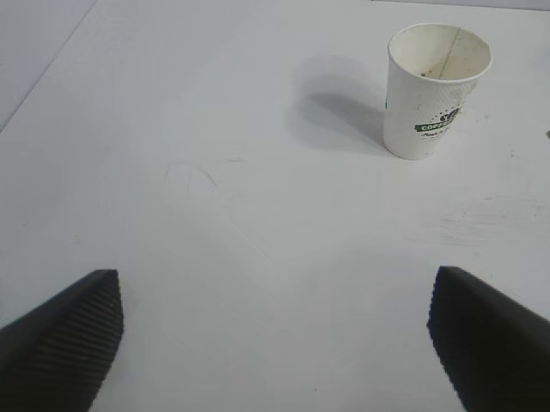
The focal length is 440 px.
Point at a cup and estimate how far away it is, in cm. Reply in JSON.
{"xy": [437, 90], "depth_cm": 36.7}
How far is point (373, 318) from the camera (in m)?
0.37
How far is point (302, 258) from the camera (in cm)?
40.0
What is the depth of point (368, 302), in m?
0.37
